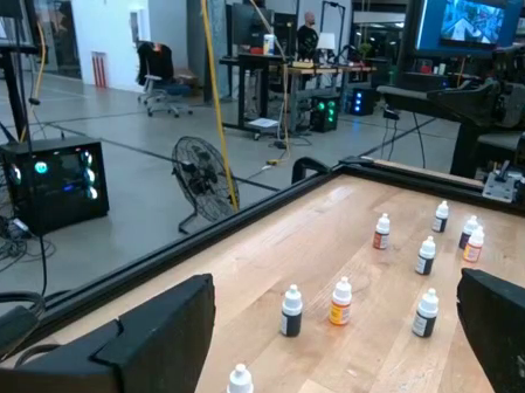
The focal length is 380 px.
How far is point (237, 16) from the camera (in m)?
3.44
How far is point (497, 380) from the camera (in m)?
0.09
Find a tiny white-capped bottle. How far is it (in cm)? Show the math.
Location: (427, 311)
Opposite edges: (420, 336), (433, 289)
Size in pixels = √((433 − 420)² + (336 − 289)²) = 49 px
Physical size ≈ 4.8 cm
Depth = focal length × physical size / size in pixels = 380 × 4.8 / 49 = 37.2 cm
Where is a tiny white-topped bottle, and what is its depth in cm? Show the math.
Location: (427, 253)
Opposite edges: (422, 274), (430, 236)
Size in pixels = √((430 − 422)² + (274 − 236)²) = 39 px
Physical size ≈ 4.8 cm
Depth = focal length × physical size / size in pixels = 380 × 4.8 / 39 = 46.8 cm
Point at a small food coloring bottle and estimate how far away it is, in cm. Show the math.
Location: (340, 296)
Opposite edges: (337, 325), (345, 276)
Size in pixels = √((345 − 337)² + (325 − 276)²) = 50 px
Physical size ≈ 4.8 cm
Depth = focal length × physical size / size in pixels = 380 × 4.8 / 50 = 36.5 cm
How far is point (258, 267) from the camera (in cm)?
45.9
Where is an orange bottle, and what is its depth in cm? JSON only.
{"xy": [240, 391], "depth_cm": 25.3}
